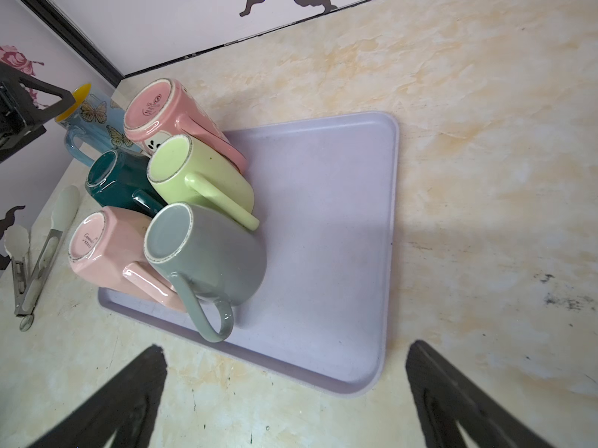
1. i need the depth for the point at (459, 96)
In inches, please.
11.2 in
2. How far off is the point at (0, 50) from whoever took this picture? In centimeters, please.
51.6 cm
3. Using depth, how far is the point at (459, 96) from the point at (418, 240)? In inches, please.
6.6 in
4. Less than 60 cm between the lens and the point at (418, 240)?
yes
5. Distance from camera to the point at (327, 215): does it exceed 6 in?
yes
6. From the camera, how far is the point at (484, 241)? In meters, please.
0.222 m
